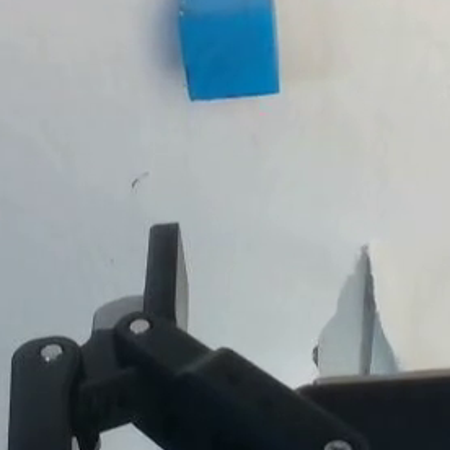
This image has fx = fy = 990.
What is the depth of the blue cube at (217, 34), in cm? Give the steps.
Actual span: about 4.8 cm
Edges: (180, 38), (274, 30)
Apparent span = sqrt((274 - 180)^2 + (38 - 30)^2) = 94 px
Depth = focal length * actual span / apparent span = 990 * 4.8 / 94 = 50.6 cm
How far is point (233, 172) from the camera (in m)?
0.63
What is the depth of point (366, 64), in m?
0.57
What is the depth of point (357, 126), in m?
0.60
